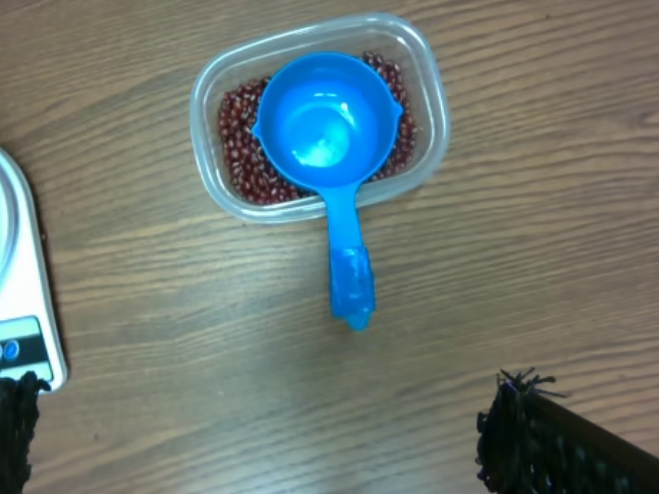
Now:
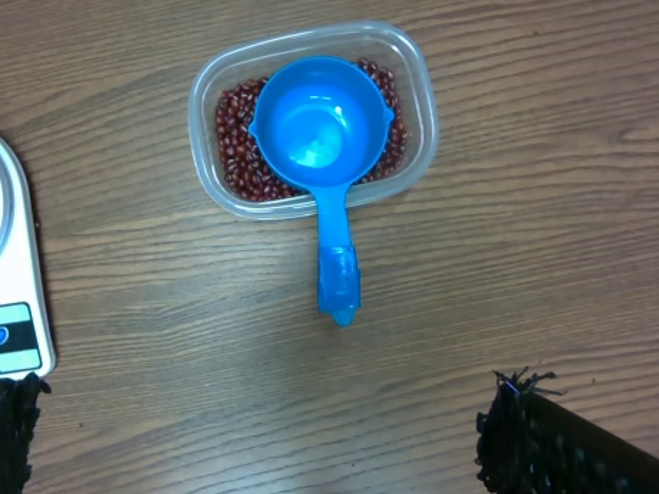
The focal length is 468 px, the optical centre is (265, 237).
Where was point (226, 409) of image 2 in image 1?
[241, 417]
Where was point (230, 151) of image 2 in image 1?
[235, 154]
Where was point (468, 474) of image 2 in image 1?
hidden
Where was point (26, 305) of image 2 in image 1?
[35, 318]
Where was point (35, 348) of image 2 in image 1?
[46, 360]
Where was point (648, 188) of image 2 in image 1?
out of view
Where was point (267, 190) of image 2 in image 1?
[275, 192]
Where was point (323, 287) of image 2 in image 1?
[336, 291]
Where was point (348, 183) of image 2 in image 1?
[357, 181]
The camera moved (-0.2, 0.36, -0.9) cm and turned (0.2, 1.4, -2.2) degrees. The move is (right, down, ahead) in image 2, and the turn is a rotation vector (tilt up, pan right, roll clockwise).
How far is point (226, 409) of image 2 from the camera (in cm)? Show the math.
In image 1: (241, 417)
Lens distortion: small
Without the rotation = (241, 417) rotated by (-0.2, -1.4, 2.2) degrees = (223, 418)
Shift in y = 418 − 409 = 9 px, too small to triangulate
Depth by eye ≈ 37.4 cm
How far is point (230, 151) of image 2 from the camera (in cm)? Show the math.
In image 1: (235, 154)
Lens distortion: small
Without the rotation = (235, 154) rotated by (-0.2, -1.4, 2.2) degrees = (227, 154)
Shift in x = 227 − 230 = -3 px, too small to triangulate
Depth by eye ≈ 33.6 cm
